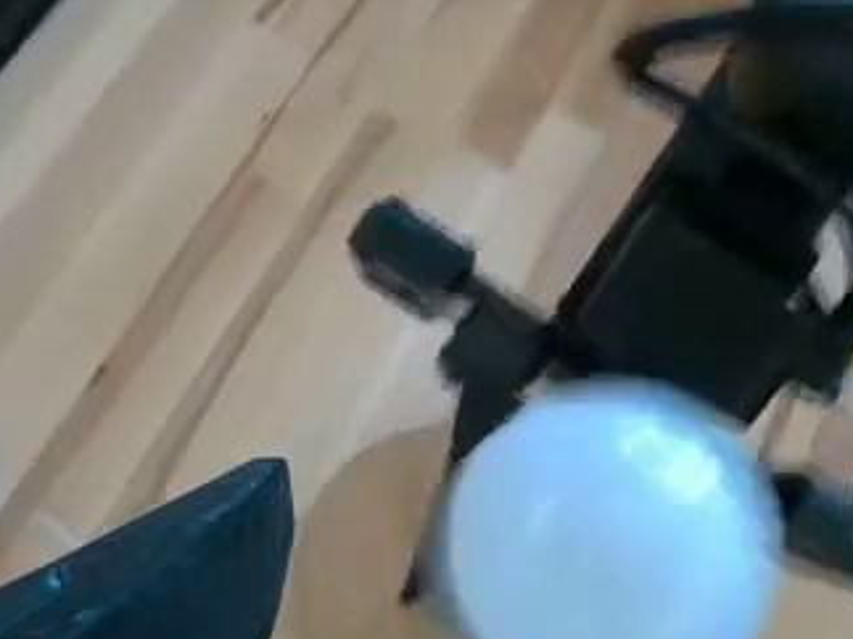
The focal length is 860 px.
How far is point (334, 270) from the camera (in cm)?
46.9
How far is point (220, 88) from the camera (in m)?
0.49
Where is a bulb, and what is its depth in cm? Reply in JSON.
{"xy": [608, 563], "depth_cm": 14.2}
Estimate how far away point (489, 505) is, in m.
0.15
